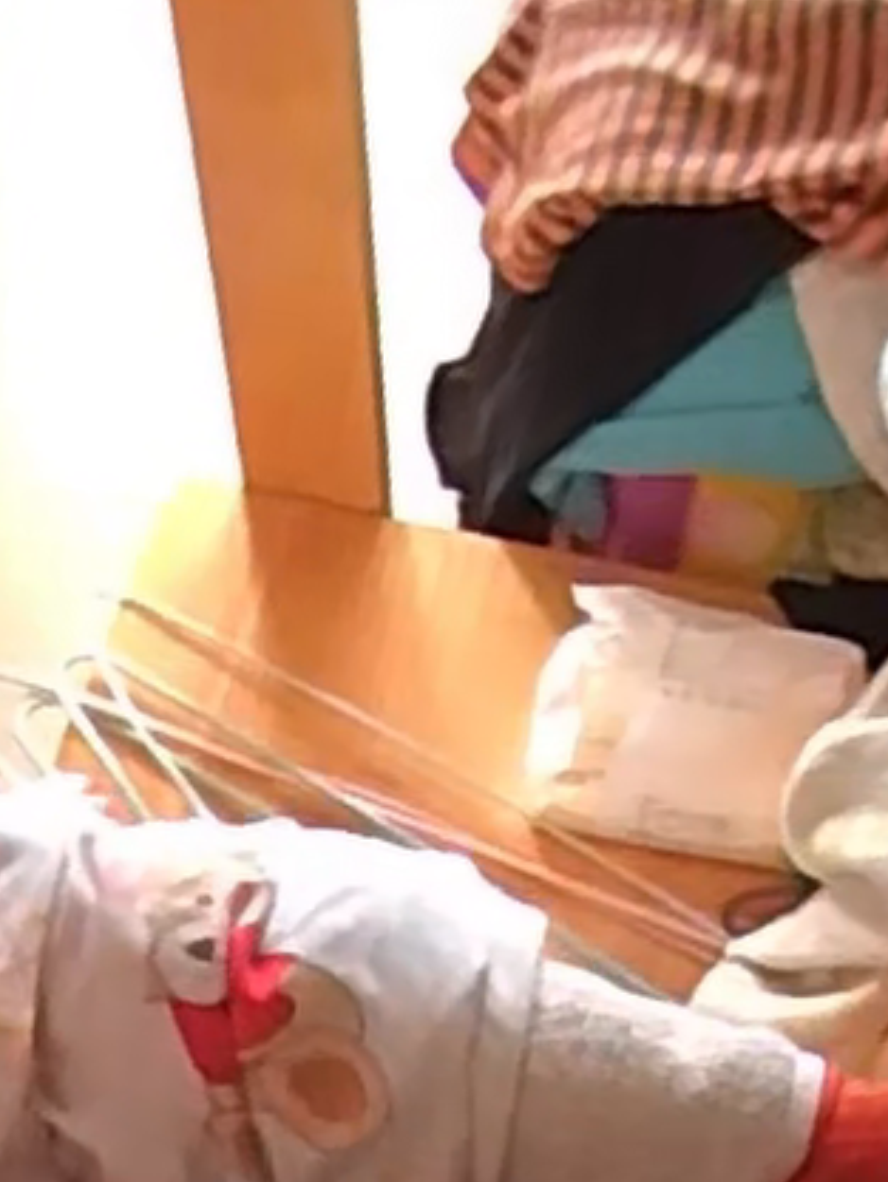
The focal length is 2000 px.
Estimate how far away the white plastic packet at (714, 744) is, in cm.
87.2
